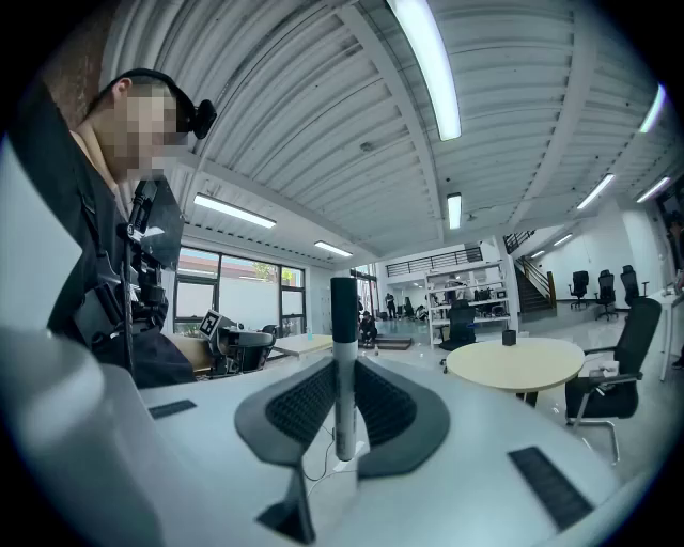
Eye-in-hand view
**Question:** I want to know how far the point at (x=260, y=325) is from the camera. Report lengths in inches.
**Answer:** 147.1 inches

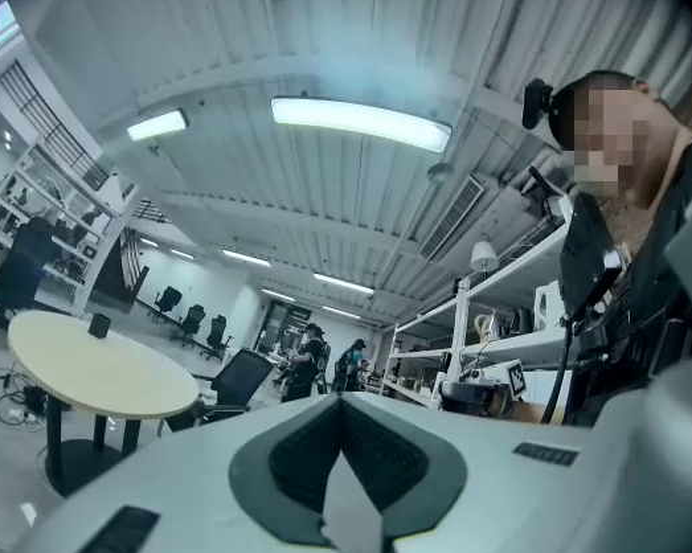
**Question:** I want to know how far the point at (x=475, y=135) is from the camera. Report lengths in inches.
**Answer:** 49.1 inches

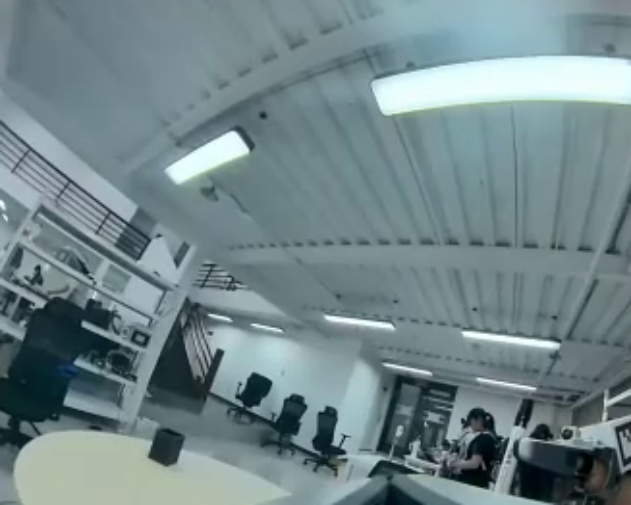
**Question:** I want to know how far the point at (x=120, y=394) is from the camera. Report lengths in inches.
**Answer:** 133.1 inches

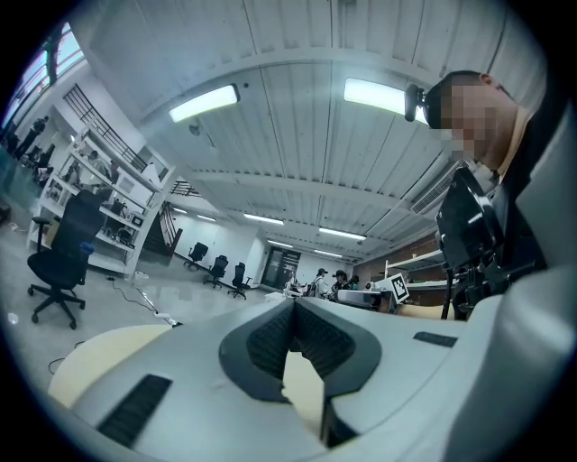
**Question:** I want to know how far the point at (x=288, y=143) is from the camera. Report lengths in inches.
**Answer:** 69.5 inches

